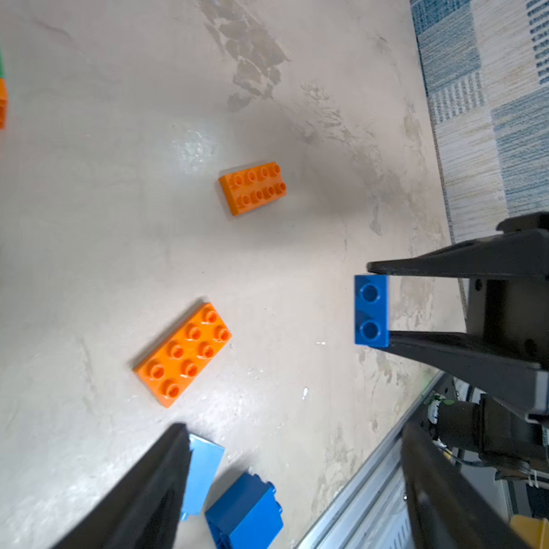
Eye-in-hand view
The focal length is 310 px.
how much do we shift the wrist sideways to center the fingers on the dark blue lego brick near (371, 284)
37 mm right
What is the lateral distance, with direction, from the gripper tips to the orange brick near (185, 353)?
75 mm left
Is the dark blue lego brick near (371, 284) still farther away than 30 mm along the line the tool tip is pointing? (yes/no)
yes
If the end effector travels 50 mm straight along where it's pointed, does it stop short of the orange brick near (185, 353)? (yes/no)
yes
Gripper frame: the dark blue lego brick near (371, 284)'s up/down offset from the tool axis?
11 mm up
